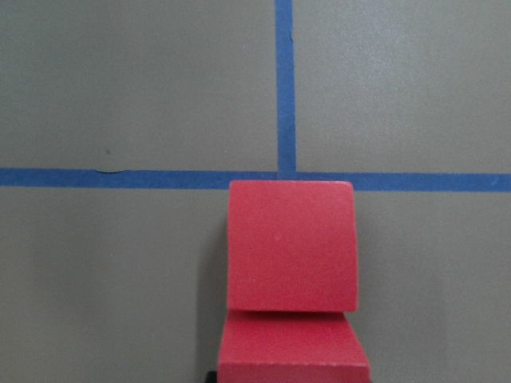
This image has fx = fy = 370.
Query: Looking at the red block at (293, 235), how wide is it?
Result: I'd put it at 5.0cm.
